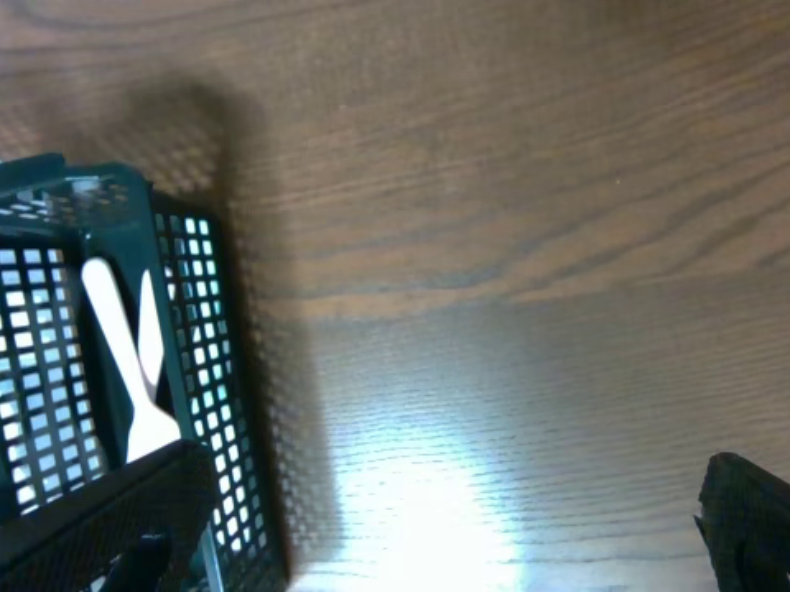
<question>Would the gripper still be short of the black basket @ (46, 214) after advancing 400 mm in the direction it points?
A: No B: Yes</question>
<answer>A</answer>
<question>Give me the side offset to the black basket, measured from the fingertips.
A: left 234 mm B: right 234 mm</question>
<answer>A</answer>
<question>Does the end effector have to travel left to line up with the white utensil @ (155, 430)?
A: Yes B: No</question>
<answer>A</answer>
<question>Report the depth value at the white utensil @ (155, 430).
A: 202 mm B: 561 mm C: 122 mm D: 337 mm</question>
<answer>D</answer>
